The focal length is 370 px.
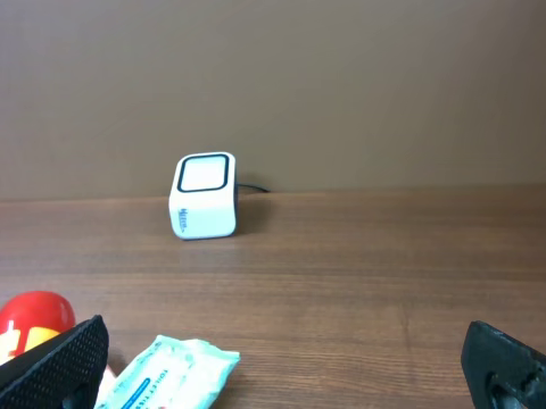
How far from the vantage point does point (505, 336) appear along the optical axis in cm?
7.8

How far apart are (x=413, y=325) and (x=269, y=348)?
0.445 feet

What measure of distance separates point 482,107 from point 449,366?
0.406m

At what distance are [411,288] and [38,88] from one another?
646mm

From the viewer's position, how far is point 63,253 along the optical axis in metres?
0.524

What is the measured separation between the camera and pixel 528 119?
1.762 ft

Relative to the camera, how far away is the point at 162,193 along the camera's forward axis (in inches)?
26.60

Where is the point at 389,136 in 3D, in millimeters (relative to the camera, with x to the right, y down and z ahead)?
(185, -107, 577)

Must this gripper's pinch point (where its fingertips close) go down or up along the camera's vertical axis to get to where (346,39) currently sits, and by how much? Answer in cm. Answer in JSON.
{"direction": "up", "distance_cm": 27.2}

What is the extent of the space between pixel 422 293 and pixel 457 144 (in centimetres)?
29.8

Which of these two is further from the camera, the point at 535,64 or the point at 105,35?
the point at 105,35

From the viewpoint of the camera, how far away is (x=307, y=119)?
1.909 ft

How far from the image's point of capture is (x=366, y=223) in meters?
0.519

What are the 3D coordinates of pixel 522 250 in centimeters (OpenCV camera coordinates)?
(29.7, 5.5, 42.5)

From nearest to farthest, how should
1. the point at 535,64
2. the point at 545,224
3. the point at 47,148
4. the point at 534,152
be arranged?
1. the point at 545,224
2. the point at 535,64
3. the point at 534,152
4. the point at 47,148

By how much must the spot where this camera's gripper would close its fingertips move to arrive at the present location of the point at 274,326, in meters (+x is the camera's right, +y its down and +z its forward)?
(-0.001, 0.084, 0.263)

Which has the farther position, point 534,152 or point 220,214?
point 534,152

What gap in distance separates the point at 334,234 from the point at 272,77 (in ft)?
0.839

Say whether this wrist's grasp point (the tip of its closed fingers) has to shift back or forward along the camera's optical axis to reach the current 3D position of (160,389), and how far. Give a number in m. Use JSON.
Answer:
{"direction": "forward", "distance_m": 0.175}

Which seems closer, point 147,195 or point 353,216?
point 353,216

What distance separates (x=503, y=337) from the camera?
7.8cm

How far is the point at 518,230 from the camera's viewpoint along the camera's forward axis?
466mm

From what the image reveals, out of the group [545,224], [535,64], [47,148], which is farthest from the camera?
[47,148]

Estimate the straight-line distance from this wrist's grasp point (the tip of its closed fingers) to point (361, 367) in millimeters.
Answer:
243

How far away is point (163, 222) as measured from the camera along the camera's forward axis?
1.911ft

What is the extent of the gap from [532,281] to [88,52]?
676 millimetres

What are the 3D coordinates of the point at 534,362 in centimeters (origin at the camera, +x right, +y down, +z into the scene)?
(5.0, 3.0, 6.8)
